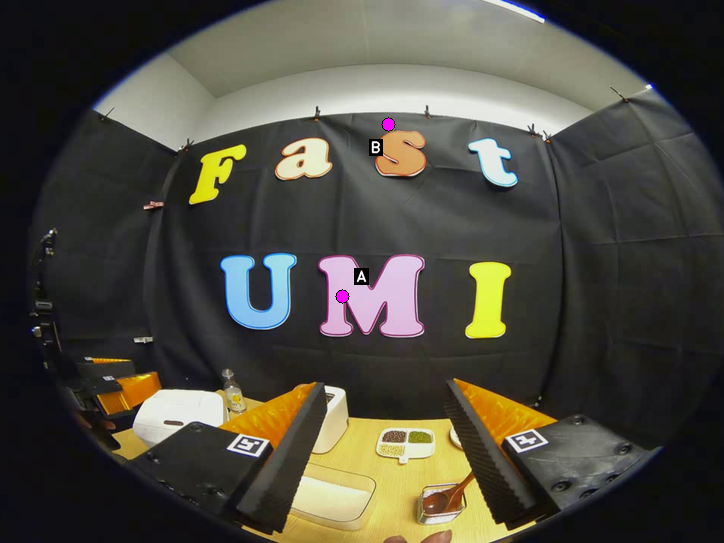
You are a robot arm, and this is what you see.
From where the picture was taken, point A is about 80.8cm away.
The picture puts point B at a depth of 84.7cm.
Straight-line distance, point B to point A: 82.1cm.
